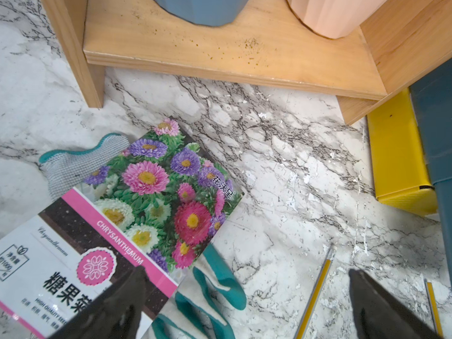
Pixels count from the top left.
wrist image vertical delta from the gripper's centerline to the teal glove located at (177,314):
86 mm down
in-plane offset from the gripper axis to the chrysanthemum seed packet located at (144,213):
85 mm to the left and 32 mm down
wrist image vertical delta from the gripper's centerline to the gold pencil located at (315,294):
140 mm down
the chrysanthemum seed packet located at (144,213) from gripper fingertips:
121 mm
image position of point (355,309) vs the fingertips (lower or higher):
lower
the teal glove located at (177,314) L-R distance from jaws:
52 mm to the left
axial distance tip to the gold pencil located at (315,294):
83 mm
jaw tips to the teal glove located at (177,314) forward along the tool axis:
34 mm
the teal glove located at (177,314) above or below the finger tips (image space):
below
